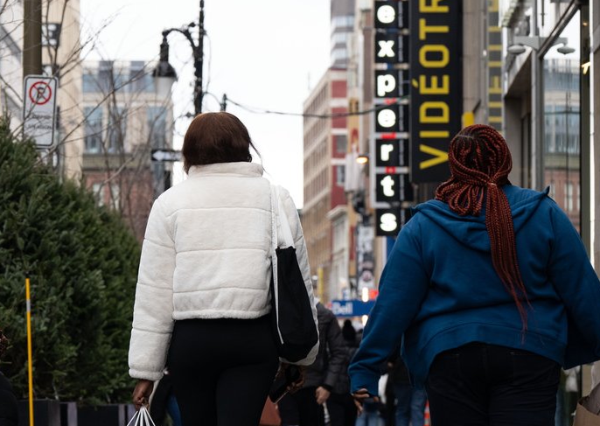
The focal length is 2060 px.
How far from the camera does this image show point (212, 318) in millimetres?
7966

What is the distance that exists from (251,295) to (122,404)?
12.5 meters

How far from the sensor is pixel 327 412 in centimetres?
2605

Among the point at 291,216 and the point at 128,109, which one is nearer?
the point at 291,216

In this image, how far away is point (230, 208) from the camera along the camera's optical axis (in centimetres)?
811

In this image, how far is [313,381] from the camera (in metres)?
18.0

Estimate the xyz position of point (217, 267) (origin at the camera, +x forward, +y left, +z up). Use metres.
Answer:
(8.02, 0.32, -0.21)

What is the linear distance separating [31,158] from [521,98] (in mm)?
10359

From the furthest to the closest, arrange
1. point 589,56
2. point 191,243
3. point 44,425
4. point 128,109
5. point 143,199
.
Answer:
point 143,199 > point 128,109 > point 589,56 > point 44,425 > point 191,243

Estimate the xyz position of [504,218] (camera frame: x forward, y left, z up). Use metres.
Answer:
(8.06, -0.80, -0.02)

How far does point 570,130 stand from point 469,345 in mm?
11926

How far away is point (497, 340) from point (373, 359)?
0.49m

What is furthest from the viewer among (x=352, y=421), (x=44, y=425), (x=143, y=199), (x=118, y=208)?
(x=143, y=199)

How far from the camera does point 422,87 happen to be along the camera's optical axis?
1322 inches

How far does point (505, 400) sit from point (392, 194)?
31.7 m

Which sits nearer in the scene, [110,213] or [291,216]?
[291,216]

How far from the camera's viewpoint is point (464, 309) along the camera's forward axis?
804 centimetres

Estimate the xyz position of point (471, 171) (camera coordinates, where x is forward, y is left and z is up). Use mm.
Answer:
(8231, -685, 164)

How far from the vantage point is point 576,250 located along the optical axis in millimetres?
8089

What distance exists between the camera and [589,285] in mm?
8114

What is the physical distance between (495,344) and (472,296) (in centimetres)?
22

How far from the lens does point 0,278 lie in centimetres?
1620

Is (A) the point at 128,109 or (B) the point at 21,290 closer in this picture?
(B) the point at 21,290
